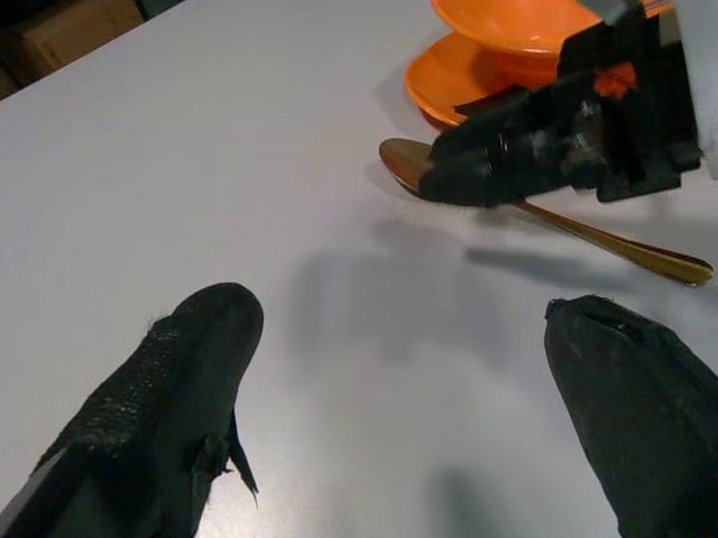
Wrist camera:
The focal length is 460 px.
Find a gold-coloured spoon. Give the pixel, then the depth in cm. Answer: (550, 219), 24.9 cm
